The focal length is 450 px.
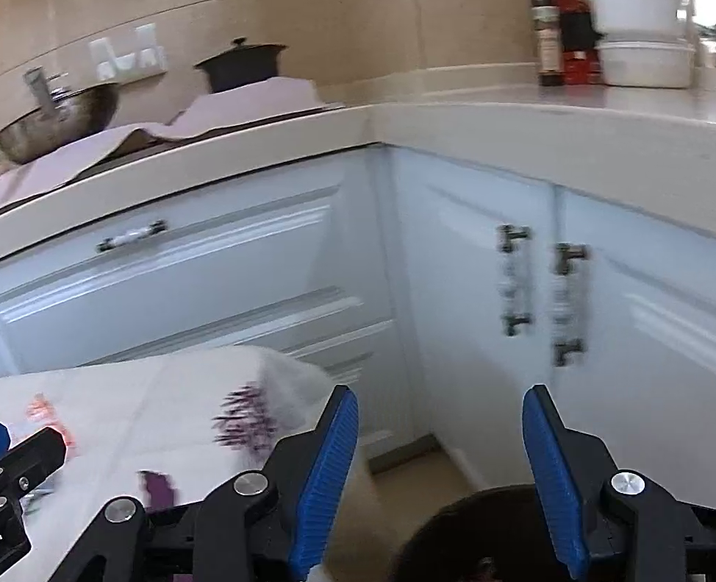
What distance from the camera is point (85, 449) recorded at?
0.32 metres

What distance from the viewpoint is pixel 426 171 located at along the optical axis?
0.59m

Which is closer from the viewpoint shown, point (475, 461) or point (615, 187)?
point (615, 187)

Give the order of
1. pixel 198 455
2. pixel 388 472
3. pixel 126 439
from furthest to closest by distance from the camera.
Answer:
pixel 388 472 > pixel 126 439 > pixel 198 455

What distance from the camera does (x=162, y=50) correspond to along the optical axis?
3.228 ft

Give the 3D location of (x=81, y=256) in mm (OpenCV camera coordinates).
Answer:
(-437, -51, 615)

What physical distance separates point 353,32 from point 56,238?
2.795ft

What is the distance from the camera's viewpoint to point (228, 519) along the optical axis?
0.236 ft

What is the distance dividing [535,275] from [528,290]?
22mm

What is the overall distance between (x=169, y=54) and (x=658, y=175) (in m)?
1.18

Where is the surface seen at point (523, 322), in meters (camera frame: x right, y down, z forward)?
(0.169, 0.033, 0.442)

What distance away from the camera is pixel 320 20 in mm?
1082

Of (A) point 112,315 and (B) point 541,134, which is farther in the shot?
(A) point 112,315

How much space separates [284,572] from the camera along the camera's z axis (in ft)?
0.22

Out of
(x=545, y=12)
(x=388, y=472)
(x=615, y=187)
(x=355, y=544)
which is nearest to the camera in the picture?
(x=615, y=187)

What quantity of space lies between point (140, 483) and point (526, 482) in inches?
20.09

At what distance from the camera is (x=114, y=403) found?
0.37 m

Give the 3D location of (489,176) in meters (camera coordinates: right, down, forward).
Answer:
(0.133, -0.118, 0.440)

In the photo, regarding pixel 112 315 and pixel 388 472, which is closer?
pixel 112 315

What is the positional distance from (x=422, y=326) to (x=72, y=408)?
0.59 m

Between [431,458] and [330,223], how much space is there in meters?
0.58

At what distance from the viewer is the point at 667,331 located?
27.1 cm

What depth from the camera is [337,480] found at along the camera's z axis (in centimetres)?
9.9
